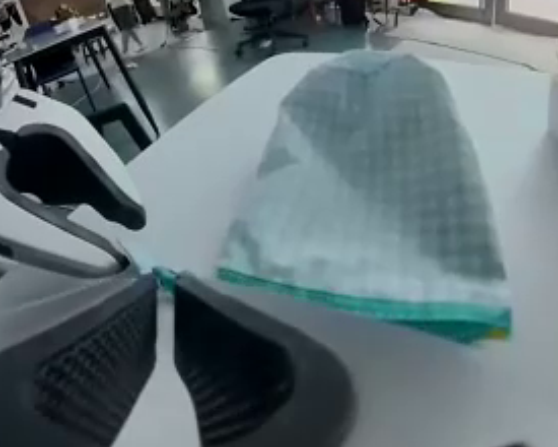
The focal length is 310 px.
Q: Which is closer to where the photo was taken from, the spot at (x=392, y=17) or the spot at (x=295, y=281)?
A: spot at (x=295, y=281)
Q: What's the distance to the spot at (x=122, y=204) from the camera position in mm? Just the number.
A: 165
Q: What distance is the spot at (x=78, y=173) from the camera at in mm? Just the number.
A: 156
Q: Which has the larger depth value, the spot at (x=232, y=70) or the spot at (x=212, y=196)?
A: spot at (x=232, y=70)
